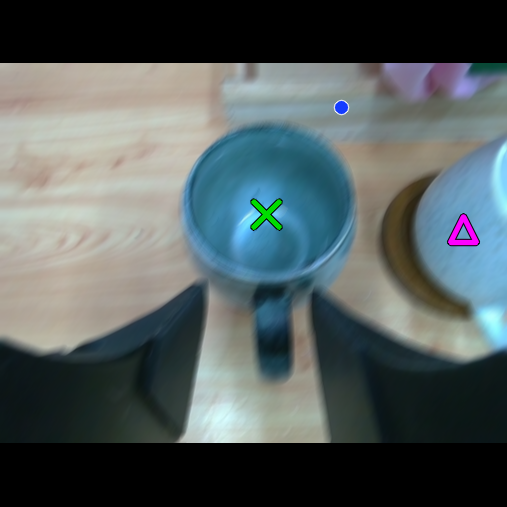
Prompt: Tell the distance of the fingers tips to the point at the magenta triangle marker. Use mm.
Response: 108

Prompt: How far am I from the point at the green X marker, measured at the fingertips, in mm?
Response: 83

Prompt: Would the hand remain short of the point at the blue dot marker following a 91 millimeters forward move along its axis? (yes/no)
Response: yes

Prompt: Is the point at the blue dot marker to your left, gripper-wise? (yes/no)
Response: no

